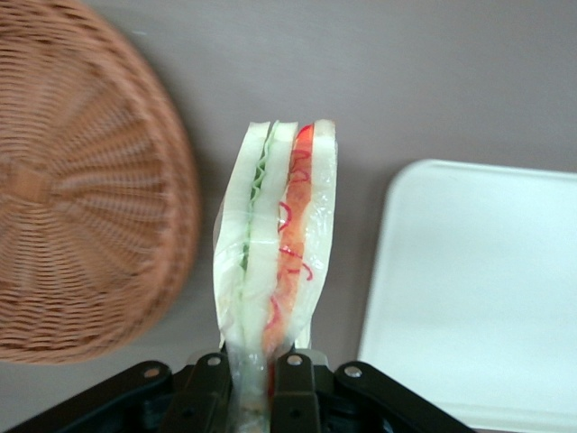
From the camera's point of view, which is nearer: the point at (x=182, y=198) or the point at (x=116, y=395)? the point at (x=116, y=395)
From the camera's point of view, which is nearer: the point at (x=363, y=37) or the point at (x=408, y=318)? the point at (x=363, y=37)
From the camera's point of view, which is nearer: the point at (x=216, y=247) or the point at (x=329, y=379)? the point at (x=329, y=379)
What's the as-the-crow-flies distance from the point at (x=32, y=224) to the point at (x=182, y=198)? 15.8 cm
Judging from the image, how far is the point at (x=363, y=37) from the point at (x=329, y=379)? 24.7 cm
